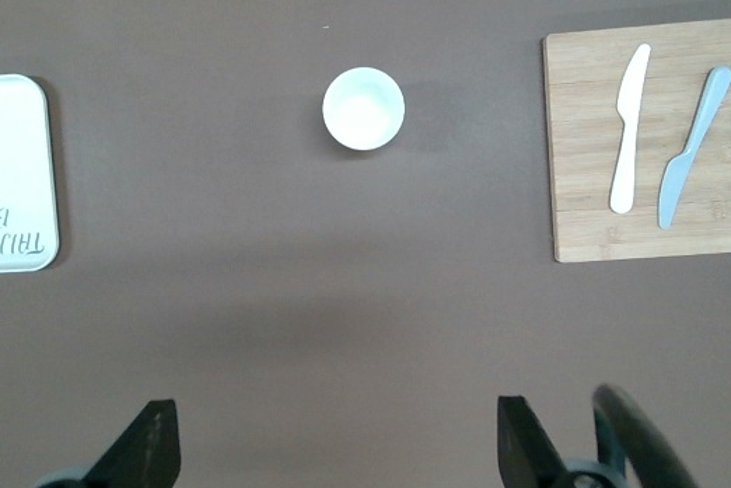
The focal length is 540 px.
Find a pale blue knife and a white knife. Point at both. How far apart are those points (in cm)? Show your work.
Pale blue knife: pixel (720, 79), depth ≈ 54.2 cm
White knife: pixel (636, 73), depth ≈ 55.0 cm
Gap in the image plane ≈ 8.2 cm
Depth gap = 55.0 - 54.2 = 0.8 cm
Distance = sqrt(gap in the image plane^2 + depth gap^2) = sqrt(8.2^2 + 0.8^2) = 8.2 cm
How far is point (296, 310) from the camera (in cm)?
60.2
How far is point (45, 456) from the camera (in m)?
0.631
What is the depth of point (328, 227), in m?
0.595
